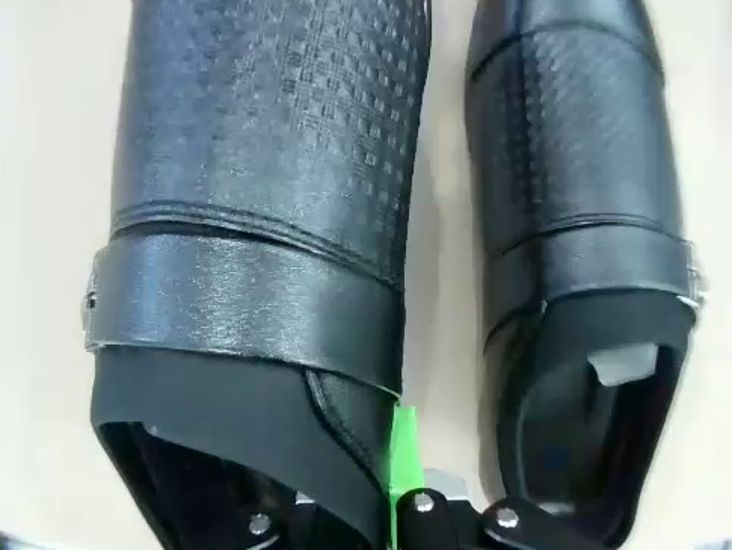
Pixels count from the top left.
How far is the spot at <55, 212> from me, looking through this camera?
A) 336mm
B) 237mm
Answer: B)
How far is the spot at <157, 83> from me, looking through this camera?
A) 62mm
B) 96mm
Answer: B)
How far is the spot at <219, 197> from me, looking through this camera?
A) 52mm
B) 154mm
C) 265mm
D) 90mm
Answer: D)
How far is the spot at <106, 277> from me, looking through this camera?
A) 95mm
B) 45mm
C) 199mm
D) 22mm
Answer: A)
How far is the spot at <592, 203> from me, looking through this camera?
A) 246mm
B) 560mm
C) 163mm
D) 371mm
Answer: C)
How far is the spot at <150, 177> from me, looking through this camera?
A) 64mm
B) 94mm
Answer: B)
